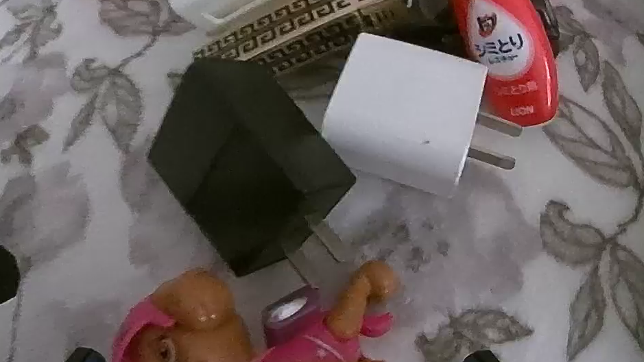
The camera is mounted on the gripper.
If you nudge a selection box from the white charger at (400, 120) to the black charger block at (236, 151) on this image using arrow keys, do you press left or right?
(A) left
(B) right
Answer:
A
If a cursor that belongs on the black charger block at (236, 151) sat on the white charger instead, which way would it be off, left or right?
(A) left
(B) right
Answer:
B
